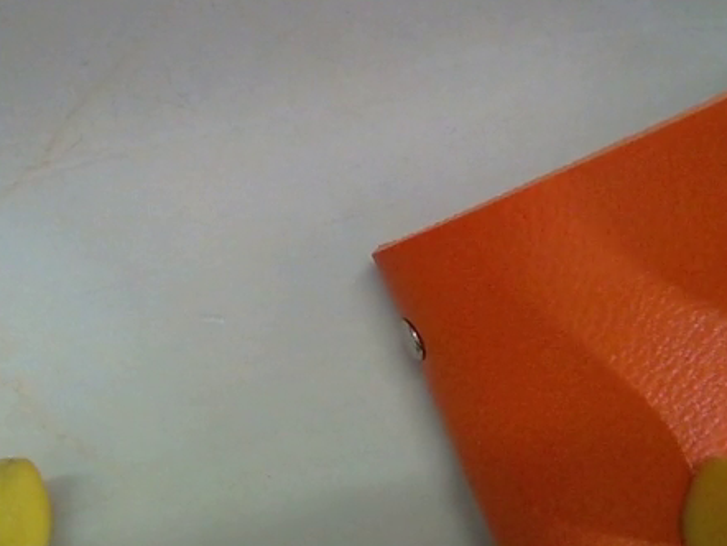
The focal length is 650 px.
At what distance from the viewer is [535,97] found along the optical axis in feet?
0.333

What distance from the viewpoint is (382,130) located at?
0.331 ft

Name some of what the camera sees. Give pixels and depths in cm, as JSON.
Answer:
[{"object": "small metal stud", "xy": [415, 339], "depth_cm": 10.0}, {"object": "card holder", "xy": [653, 336], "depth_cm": 9.1}]

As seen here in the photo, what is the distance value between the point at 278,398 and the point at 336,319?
0.050ft

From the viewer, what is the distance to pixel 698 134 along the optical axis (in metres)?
0.092

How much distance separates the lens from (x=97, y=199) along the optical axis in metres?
0.100

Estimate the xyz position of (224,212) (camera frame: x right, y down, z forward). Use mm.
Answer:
(-22, -9, 100)

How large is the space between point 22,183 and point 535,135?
0.265 ft

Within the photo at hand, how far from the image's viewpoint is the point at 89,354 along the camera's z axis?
0.330 ft

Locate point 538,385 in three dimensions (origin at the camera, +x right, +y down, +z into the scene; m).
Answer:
(0.024, 0.016, 0.091)

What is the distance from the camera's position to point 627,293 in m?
0.091

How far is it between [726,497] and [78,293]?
0.320 ft

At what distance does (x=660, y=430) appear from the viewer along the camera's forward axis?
9.1 cm

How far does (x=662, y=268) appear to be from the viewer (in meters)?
0.091
